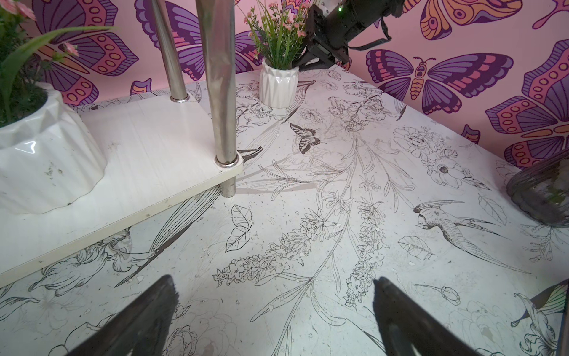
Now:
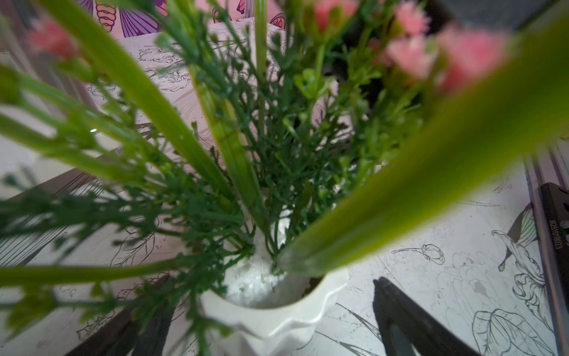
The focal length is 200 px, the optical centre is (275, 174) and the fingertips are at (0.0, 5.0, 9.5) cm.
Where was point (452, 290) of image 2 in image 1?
[460, 326]
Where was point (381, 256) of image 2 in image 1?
[404, 284]
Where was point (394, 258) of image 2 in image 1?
[415, 289]
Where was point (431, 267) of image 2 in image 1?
[446, 304]
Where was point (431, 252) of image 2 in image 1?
[449, 294]
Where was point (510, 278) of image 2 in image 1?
[520, 335]
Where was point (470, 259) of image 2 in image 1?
[484, 309]
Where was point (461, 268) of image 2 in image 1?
[474, 313]
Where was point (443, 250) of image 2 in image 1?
[461, 295]
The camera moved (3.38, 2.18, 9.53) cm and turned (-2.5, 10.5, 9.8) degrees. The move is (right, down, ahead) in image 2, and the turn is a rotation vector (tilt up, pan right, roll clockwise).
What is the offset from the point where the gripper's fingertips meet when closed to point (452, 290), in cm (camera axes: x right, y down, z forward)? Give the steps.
In image 1: (460, 326)
Lens distortion: small
Without the rotation = (460, 326) rotated by (2.5, -10.5, -9.8) degrees = (415, 268)
Disparity in x = 415 - 452 = -37 px
Pixels from centre = 415 - 275 = 140 px
Depth = (focal length * move right - pixels from centre * move ahead) / disparity = (200 * 3.38 - 140 * 9.53) / (-37) = (676 - 1334.2) / (-37) = -658.2 / (-37) = 17.8 cm
Right of the camera ~ 15.8 cm
Down from the camera ~ 9.8 cm
Offset = (right, down, depth) - fingertips = (15.8, 9.8, 17.8) - (0.0, 5.0, 9.5) = (15.8, 4.8, 8.3) cm
Between the fingers? no
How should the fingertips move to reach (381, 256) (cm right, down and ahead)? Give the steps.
In image 1: (404, 284)
Lens distortion: small, but non-square pixels can throw off triangulation
Estimated depth ~ 18.7 cm
Right of the camera ~ 9.9 cm
Down from the camera ~ 7.2 cm
Offset = (right, down, depth) - fingertips = (9.9, 7.2, 18.7) - (0.0, 5.0, 9.5) = (9.9, 2.2, 9.2) cm
Between the fingers? no
